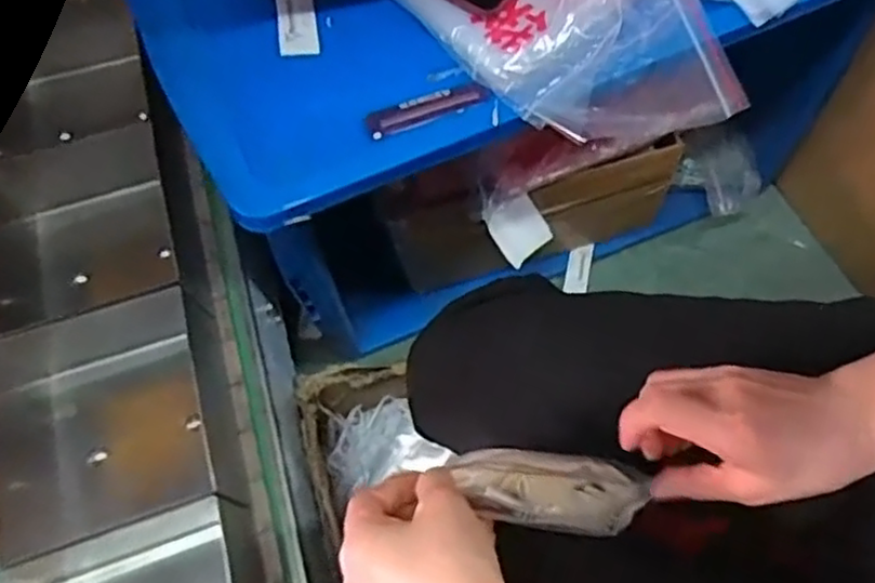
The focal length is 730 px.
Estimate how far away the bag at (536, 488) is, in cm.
44.8
